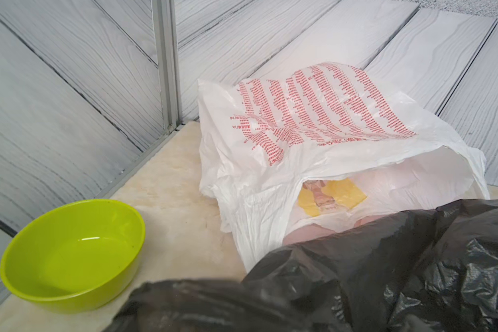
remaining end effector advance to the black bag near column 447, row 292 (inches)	3
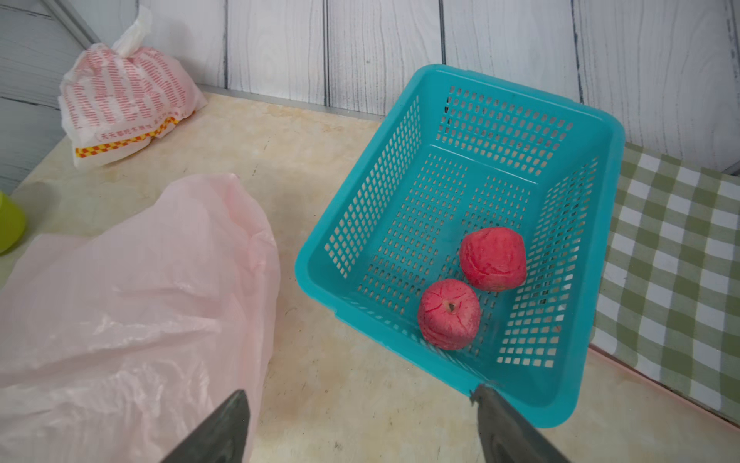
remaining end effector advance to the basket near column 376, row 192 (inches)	10
